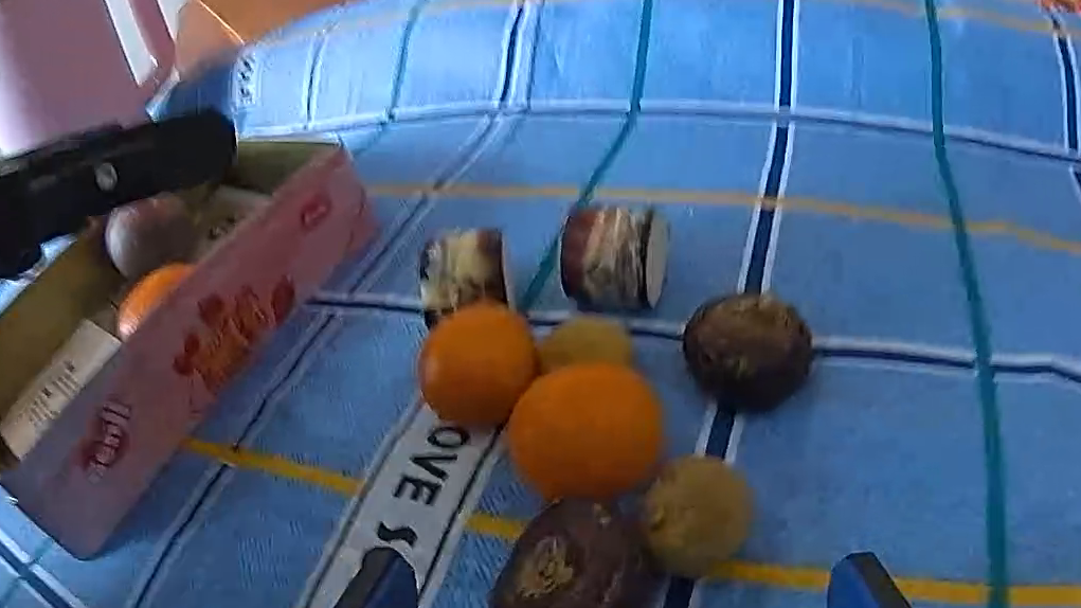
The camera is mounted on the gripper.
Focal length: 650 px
Q1. Which is at less depth: the dark mottled round fruit at (743, 342) or the dark brown mottled fruit at (578, 576)?
A1. The dark brown mottled fruit.

Q2. How wide does the hand have to open to take the dark mottled round fruit at (743, 342) in inches?
A2. Approximately 1.4 in.

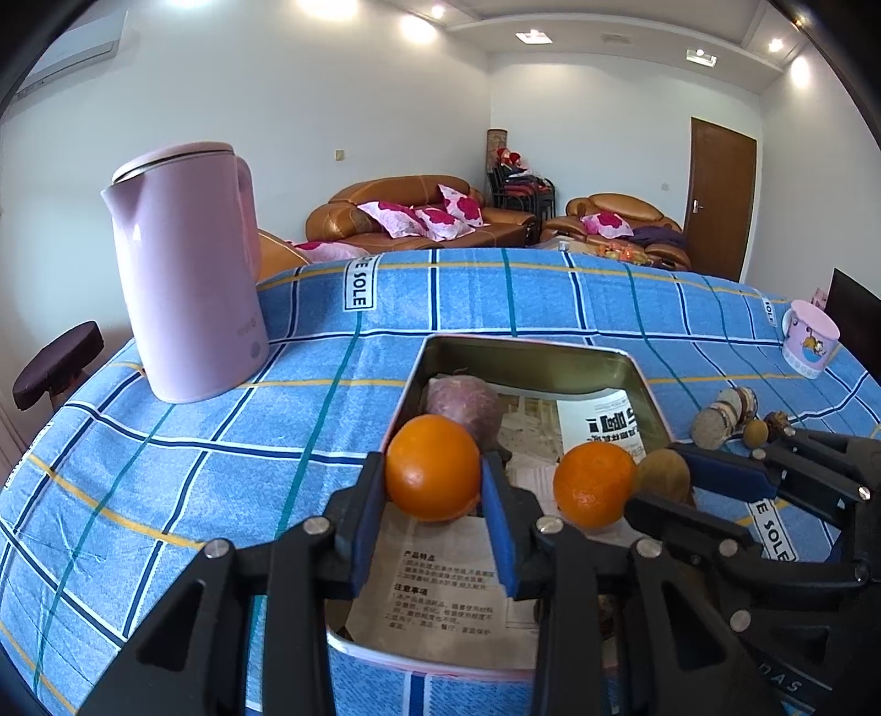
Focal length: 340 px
Q3. Which is at less depth: the blue checked cloth or the orange at (433, 458)?
A3. The orange.

Q4. How wide does the hand have to open to take the orange at (433, 458) in inches?
A4. Approximately 1.3 in.

